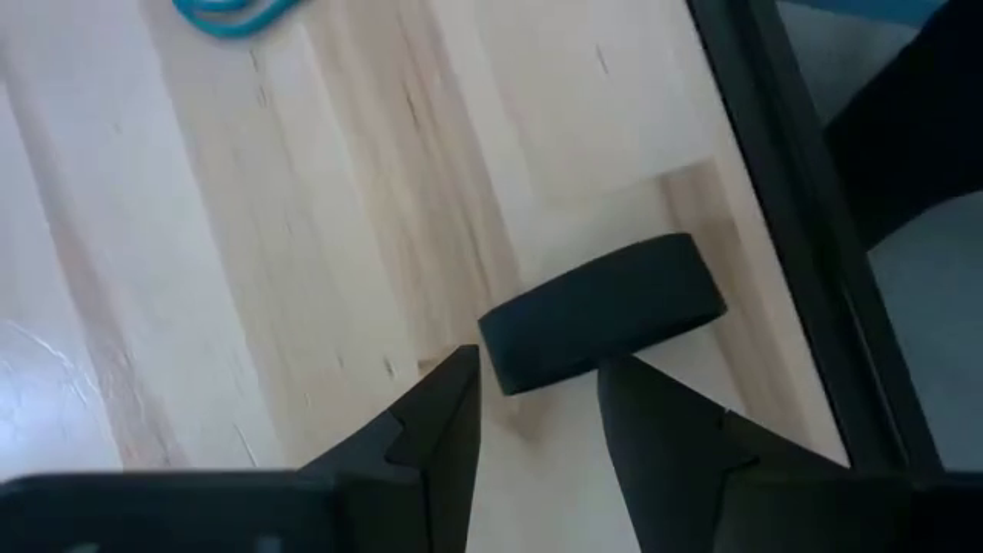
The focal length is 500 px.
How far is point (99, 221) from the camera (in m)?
0.138
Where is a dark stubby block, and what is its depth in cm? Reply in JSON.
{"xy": [599, 312], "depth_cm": 11.4}
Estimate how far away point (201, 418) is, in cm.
13.6
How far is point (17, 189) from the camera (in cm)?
14.0
